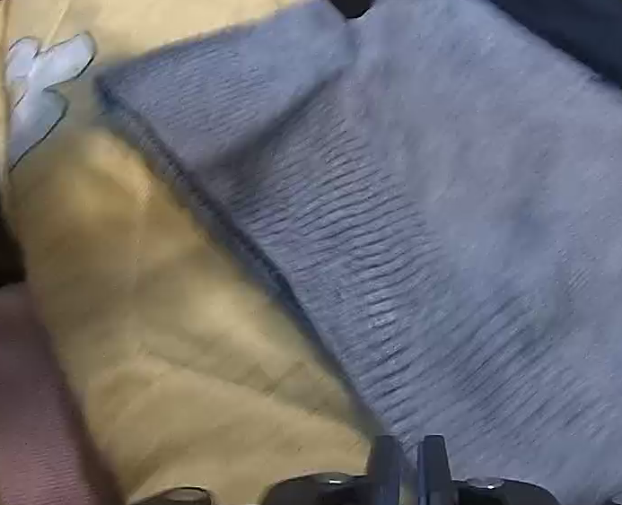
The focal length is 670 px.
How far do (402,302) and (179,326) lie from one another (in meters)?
0.07

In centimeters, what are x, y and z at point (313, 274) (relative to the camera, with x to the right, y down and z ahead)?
(0.1, 0.7, 21.4)

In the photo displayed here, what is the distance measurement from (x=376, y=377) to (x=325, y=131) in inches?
4.71

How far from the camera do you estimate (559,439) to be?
17.6 centimetres

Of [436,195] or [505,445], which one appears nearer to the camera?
[505,445]

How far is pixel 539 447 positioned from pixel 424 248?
0.08 m

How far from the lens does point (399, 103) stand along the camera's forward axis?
11.71 inches

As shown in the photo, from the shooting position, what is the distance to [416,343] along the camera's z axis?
0.20 m

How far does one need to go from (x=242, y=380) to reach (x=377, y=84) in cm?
16.7

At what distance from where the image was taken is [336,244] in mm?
225

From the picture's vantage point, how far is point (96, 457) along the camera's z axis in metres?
0.20

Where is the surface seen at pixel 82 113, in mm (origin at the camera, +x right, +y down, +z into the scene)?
(-102, -61, 278)

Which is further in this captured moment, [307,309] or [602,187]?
[602,187]

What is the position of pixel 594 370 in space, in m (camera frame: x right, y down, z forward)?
(0.088, 0.037, 0.193)

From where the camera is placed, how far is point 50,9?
1.151ft

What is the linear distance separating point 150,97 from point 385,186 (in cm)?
11.0

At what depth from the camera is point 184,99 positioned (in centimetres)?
27.9

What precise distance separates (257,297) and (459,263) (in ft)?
0.23

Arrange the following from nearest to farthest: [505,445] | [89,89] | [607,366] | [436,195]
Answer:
1. [505,445]
2. [607,366]
3. [436,195]
4. [89,89]

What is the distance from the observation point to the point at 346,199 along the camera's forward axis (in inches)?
9.53

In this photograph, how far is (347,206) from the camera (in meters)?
0.24

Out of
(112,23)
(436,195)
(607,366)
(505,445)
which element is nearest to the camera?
(505,445)

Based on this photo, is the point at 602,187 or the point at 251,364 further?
the point at 602,187
